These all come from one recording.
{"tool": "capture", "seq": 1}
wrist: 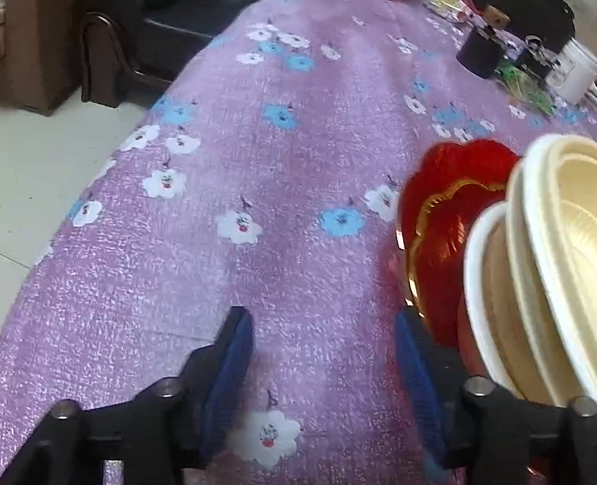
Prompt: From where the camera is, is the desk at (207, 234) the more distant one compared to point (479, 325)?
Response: yes

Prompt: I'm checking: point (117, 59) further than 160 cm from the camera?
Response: no

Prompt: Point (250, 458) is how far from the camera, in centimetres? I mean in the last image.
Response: It's about 11.5 cm away.

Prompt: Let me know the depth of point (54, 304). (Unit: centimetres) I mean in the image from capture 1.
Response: Roughly 12.6 cm.

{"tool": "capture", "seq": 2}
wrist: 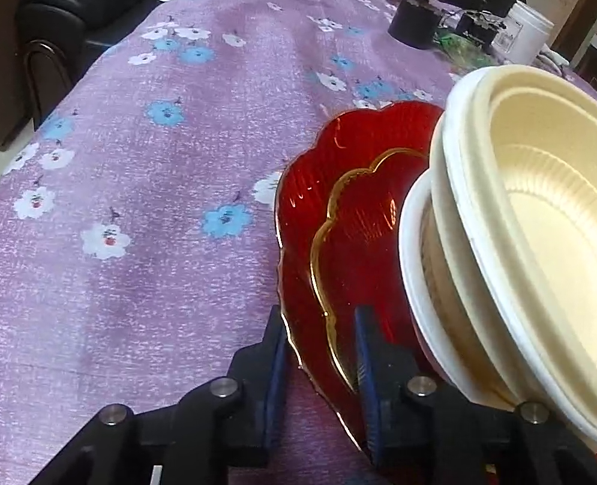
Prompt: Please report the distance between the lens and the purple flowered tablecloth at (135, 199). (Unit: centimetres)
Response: 15.7 cm from the camera.

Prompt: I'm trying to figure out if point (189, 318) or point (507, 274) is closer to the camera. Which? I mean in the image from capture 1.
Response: Point (507, 274) is the nearer one.

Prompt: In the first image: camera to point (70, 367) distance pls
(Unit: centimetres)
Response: About 11.5 cm.

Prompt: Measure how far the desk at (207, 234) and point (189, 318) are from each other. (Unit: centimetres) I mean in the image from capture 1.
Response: approx 4.1 cm

